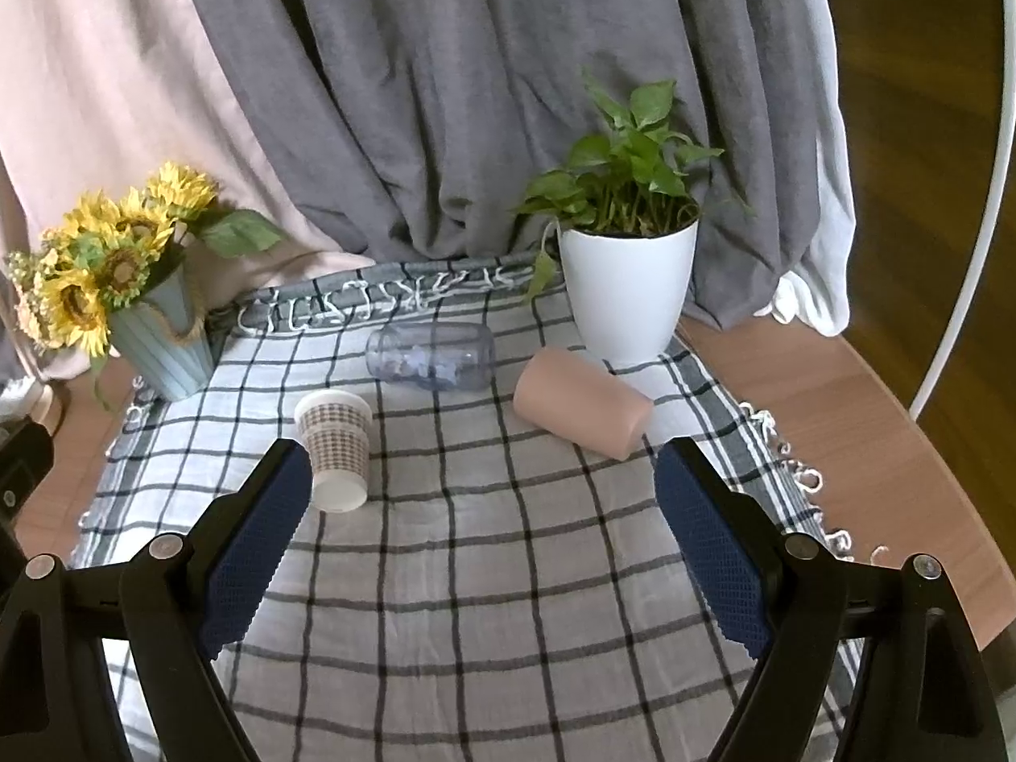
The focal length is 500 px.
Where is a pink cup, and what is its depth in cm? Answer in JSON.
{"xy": [582, 403], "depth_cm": 40.3}
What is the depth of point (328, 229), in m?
0.679
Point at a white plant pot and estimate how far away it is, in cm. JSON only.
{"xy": [629, 291], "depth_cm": 44.9}
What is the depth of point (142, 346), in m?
0.492
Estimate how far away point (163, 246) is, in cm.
44.3
